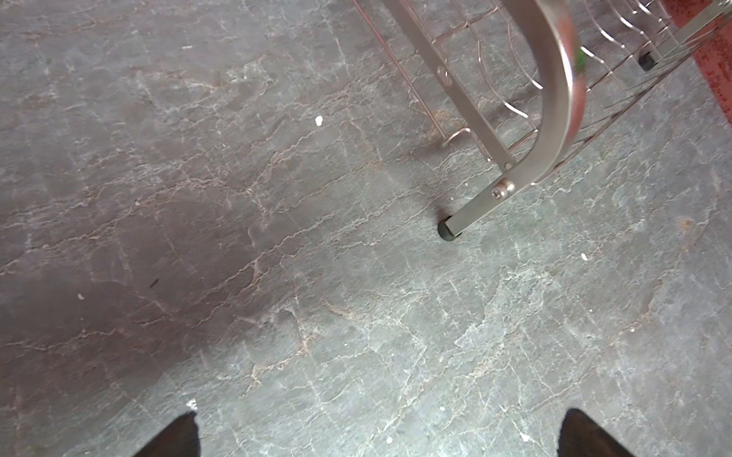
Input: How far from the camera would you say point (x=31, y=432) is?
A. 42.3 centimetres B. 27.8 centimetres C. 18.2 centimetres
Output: C.
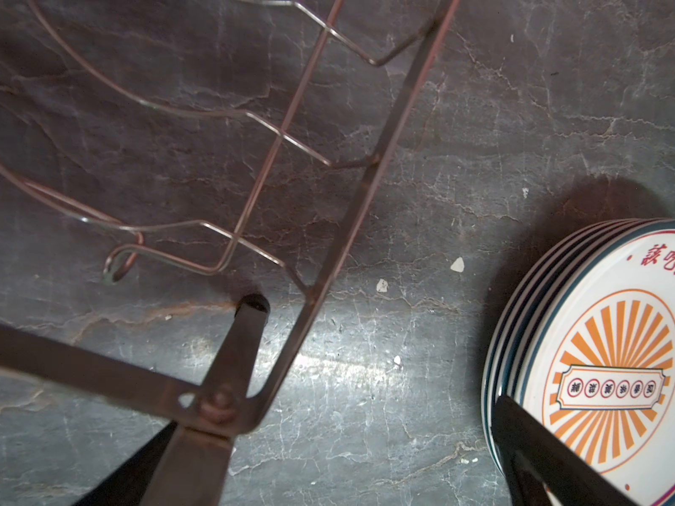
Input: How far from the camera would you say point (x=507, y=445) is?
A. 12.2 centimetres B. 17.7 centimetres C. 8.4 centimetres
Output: C.
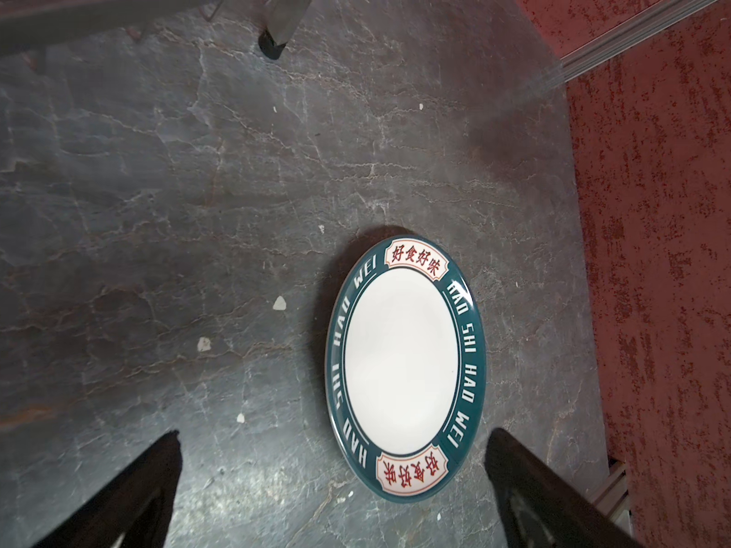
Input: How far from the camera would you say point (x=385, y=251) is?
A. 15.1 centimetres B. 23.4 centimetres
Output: B.
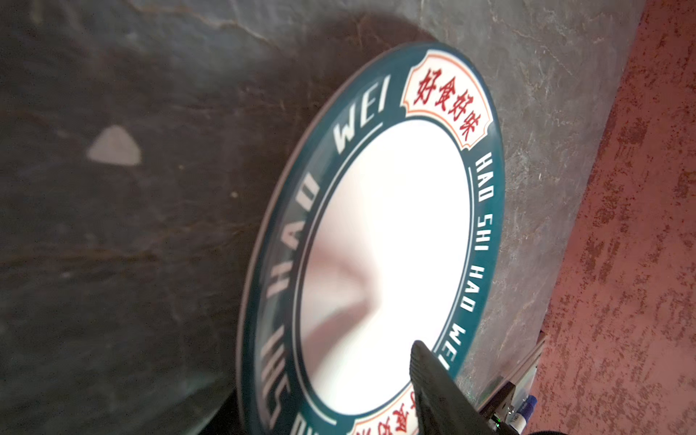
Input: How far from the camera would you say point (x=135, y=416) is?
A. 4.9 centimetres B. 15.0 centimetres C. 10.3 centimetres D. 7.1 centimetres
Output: D.
